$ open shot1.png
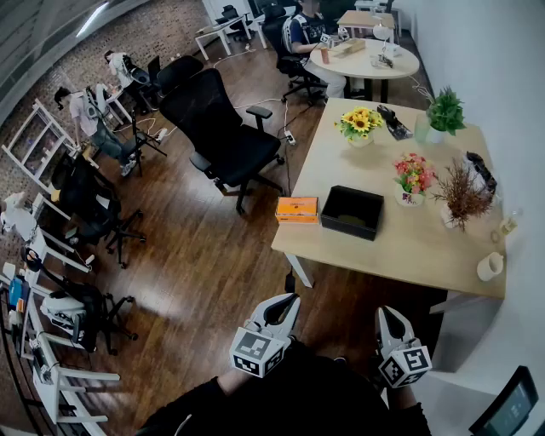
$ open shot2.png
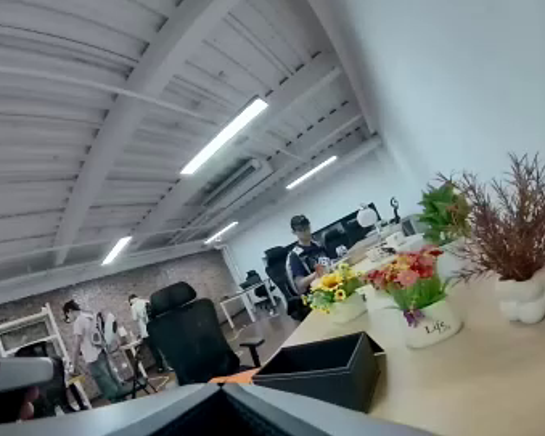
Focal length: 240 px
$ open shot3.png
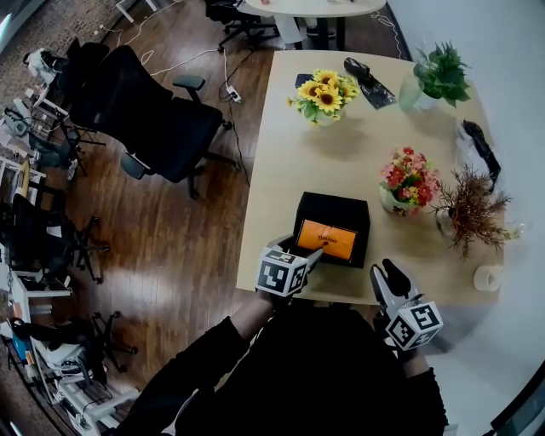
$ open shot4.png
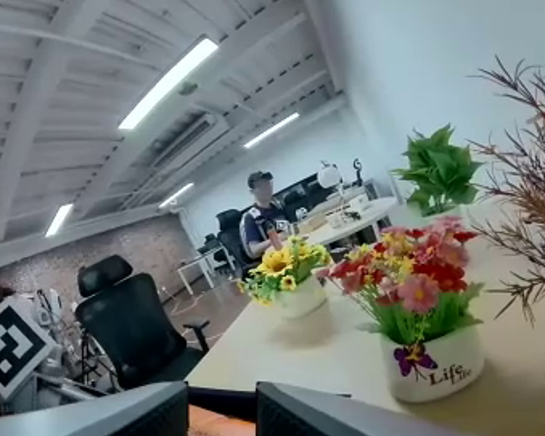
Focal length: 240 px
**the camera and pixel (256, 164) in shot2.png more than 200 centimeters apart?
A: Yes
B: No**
A

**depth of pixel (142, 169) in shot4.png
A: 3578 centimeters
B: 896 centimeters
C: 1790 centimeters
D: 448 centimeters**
D

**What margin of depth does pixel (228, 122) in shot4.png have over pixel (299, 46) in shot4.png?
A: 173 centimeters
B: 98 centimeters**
B

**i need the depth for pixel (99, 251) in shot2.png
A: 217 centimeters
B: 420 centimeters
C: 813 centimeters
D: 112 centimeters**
B

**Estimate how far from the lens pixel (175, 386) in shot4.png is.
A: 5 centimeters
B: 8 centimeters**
B

